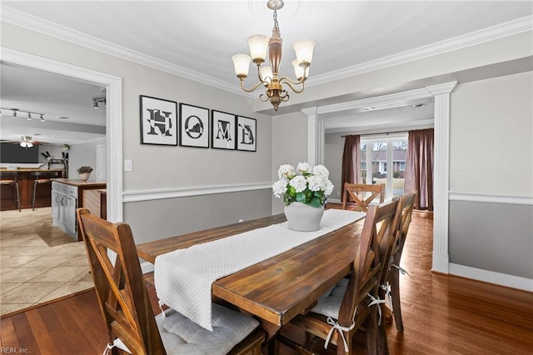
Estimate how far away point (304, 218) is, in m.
1.655
